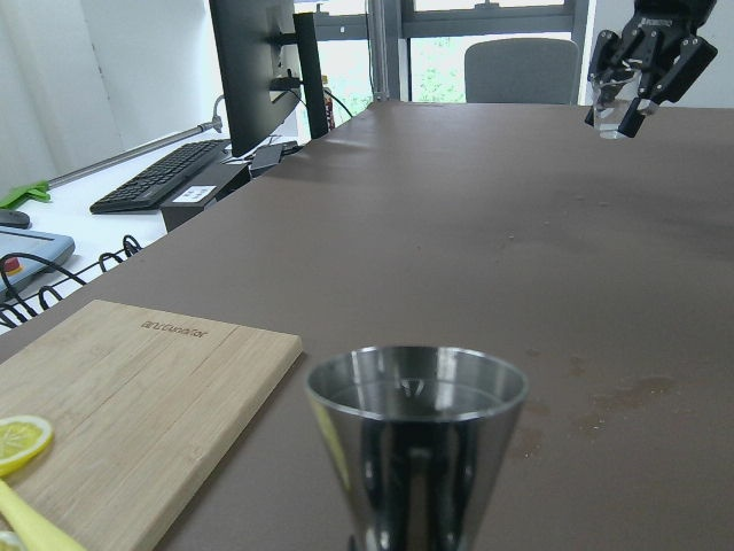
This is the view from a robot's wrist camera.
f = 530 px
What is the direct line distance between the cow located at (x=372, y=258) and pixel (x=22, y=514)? I can't spot any cow.
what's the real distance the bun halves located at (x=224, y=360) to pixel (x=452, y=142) I can't find the bun halves in this picture.
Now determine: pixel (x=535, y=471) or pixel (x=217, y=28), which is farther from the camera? Pixel (x=217, y=28).
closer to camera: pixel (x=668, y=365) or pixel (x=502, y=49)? Pixel (x=668, y=365).
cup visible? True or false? True.
